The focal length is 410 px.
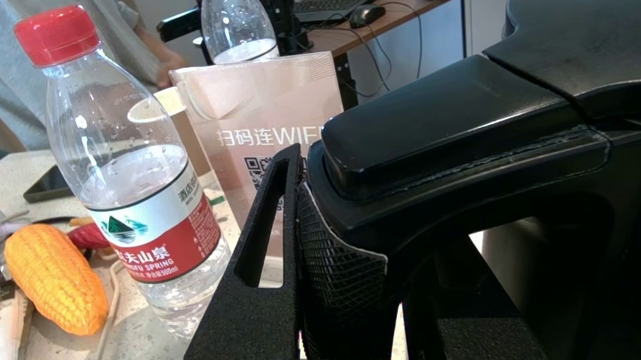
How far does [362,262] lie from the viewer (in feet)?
0.251

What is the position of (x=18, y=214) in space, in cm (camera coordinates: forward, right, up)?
(46.7, -35.0, -4.0)

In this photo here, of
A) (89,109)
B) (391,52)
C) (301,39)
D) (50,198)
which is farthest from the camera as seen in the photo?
(391,52)

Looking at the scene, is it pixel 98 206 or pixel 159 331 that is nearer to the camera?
pixel 98 206

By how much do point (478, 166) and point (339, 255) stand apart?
3.0 cm

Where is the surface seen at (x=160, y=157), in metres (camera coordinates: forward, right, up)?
(0.217, -0.085, 0.012)

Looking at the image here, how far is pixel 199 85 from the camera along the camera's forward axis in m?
0.240

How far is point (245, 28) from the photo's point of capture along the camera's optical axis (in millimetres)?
364

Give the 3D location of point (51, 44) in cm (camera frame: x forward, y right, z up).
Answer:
(18.0, -12.0, 6.1)

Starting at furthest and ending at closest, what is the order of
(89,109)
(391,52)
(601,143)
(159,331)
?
1. (391,52)
2. (159,331)
3. (89,109)
4. (601,143)

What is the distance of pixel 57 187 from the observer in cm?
51.7

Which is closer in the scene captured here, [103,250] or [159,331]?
[159,331]

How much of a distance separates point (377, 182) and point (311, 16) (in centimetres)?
111.3

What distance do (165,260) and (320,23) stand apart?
0.953 m

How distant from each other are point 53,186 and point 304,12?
84.8cm

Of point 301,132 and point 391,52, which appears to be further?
point 391,52

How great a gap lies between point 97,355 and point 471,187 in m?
0.291

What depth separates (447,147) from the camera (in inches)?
2.88

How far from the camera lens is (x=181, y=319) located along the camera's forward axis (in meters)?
0.264

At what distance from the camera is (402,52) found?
1.598 m

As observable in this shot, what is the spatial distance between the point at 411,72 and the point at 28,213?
4.665 ft

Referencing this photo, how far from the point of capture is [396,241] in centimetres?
7.5

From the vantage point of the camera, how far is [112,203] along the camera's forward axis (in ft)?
0.683
